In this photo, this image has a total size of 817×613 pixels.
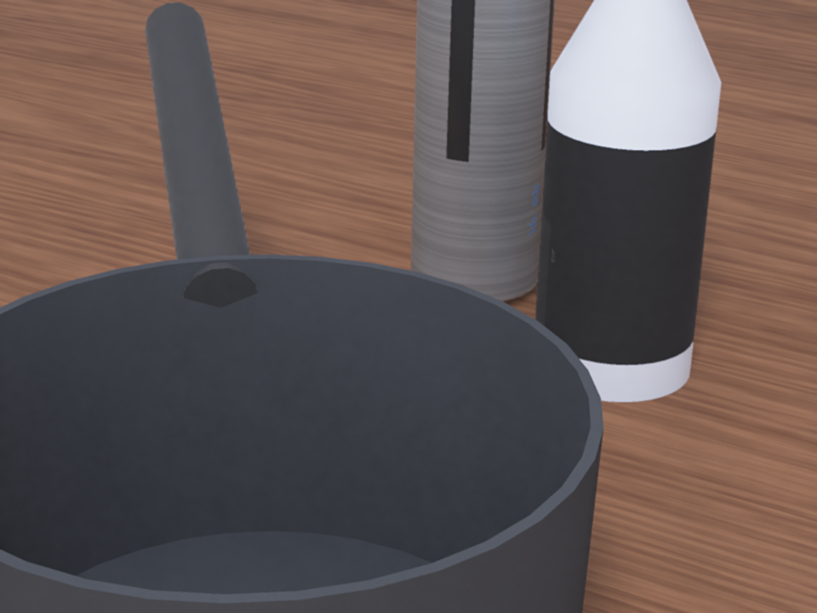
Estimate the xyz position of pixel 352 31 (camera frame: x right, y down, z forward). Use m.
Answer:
(-0.035, -0.172, 1.026)

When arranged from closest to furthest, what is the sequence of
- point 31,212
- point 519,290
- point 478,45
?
1. point 478,45
2. point 519,290
3. point 31,212

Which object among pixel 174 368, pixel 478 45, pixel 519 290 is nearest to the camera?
pixel 174 368

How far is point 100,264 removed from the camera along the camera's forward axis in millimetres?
698

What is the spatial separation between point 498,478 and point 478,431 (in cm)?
1.4

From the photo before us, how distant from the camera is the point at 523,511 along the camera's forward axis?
0.456m

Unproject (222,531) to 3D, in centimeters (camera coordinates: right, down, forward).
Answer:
(-5.7, 6.9, 50.7)

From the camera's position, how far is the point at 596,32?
1.829 ft

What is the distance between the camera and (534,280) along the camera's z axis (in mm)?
676

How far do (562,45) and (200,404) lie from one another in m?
0.574

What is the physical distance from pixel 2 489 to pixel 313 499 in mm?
98

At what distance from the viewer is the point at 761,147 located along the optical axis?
33.39 inches

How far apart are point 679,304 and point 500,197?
0.302ft

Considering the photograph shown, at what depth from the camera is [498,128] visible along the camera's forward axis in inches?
24.84

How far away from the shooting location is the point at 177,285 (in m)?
0.471

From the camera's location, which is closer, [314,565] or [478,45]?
[314,565]

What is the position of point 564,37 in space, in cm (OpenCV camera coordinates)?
(9.7, -16.7, 102.2)

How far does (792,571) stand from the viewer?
1.650 ft

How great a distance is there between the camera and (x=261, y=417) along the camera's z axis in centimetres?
49.3

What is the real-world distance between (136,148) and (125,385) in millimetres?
370

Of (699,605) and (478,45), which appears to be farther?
(478,45)

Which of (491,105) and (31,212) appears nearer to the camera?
(491,105)

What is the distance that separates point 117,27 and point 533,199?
17.80 inches
